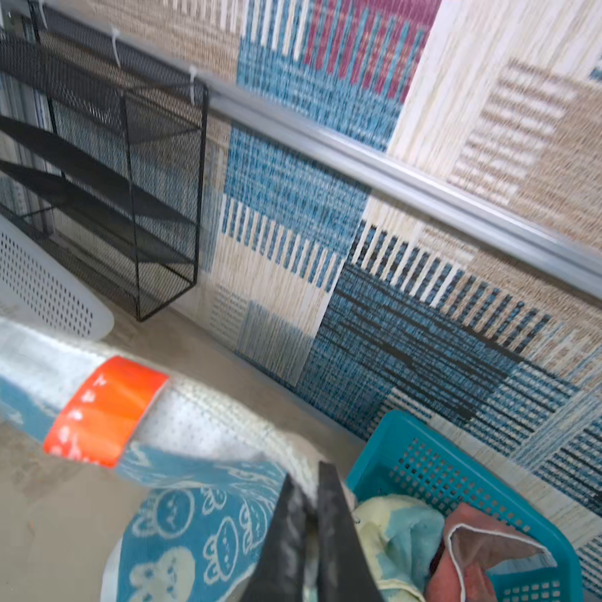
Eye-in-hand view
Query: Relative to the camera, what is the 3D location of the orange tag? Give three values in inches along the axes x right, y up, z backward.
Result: [-2.3, -1.3, -3.6]
